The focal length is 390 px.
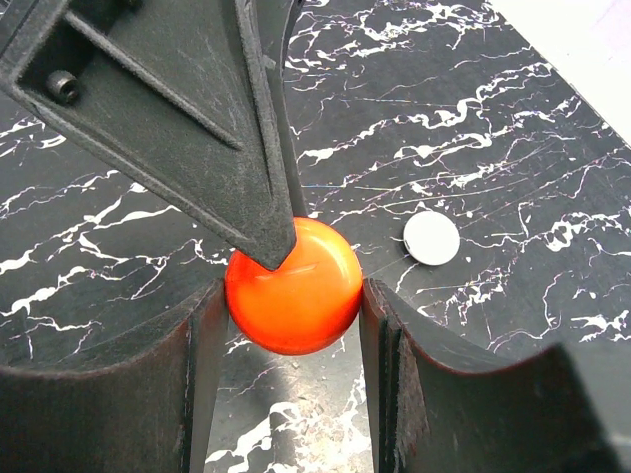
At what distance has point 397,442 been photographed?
0.310ft

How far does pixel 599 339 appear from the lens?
0.345 metres

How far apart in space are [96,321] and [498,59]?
526mm

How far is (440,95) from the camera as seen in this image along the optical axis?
445 mm

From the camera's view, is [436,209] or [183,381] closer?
[183,381]

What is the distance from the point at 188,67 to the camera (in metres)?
0.104

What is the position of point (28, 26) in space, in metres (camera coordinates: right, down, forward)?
(-0.065, -0.047, 0.089)

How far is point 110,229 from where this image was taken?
0.313 metres

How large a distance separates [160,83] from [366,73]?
38.1 cm

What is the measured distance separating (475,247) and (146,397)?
344mm

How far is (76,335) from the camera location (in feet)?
0.904

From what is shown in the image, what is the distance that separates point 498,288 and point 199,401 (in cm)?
31.2

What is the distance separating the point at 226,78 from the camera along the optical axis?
106 mm

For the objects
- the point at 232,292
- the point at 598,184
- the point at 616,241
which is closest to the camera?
the point at 232,292

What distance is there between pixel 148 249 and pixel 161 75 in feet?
0.766

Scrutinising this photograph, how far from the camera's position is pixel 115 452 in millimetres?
64

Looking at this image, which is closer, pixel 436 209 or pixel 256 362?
pixel 256 362

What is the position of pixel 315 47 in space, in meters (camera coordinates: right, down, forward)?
(0.000, -0.213, 0.445)

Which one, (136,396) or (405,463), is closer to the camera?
(136,396)

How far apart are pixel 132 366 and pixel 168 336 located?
0.77 inches

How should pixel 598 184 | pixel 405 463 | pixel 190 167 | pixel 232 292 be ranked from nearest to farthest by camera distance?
1. pixel 405 463
2. pixel 190 167
3. pixel 232 292
4. pixel 598 184

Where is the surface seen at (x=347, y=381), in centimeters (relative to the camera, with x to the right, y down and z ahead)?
(2.4, 10.9, 29.3)

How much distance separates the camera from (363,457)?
0.893 feet
